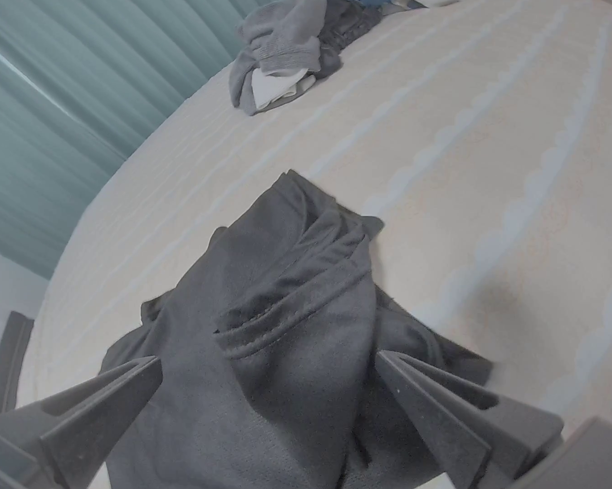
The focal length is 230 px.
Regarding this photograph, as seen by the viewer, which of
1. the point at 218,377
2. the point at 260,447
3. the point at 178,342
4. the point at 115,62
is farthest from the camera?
the point at 115,62

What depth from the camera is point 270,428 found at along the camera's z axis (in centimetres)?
10.0

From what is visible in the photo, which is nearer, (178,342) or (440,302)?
(440,302)

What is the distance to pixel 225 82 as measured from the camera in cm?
68.0

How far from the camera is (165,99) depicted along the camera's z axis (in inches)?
45.11

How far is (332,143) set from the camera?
221mm

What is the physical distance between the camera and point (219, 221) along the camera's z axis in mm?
243

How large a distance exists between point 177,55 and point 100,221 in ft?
3.68

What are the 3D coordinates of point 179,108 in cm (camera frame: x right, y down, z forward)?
(-58.6, -66.3, 93.1)

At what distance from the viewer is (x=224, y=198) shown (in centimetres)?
26.3

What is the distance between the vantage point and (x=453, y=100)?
0.18 metres

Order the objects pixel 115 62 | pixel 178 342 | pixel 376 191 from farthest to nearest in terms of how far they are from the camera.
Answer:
pixel 115 62
pixel 376 191
pixel 178 342

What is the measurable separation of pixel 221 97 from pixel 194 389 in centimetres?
70.6

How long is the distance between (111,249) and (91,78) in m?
1.36

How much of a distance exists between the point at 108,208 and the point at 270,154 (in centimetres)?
73.3

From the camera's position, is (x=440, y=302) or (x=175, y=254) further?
(x=175, y=254)

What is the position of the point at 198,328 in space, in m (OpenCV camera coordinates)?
(-0.071, 0.058, 0.142)

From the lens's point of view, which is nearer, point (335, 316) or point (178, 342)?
point (335, 316)

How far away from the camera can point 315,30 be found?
302mm

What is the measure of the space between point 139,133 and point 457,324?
1.75 meters

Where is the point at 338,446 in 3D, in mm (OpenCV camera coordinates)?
(19, 92, 89)

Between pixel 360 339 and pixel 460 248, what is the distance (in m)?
0.08

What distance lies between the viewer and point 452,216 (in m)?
0.14
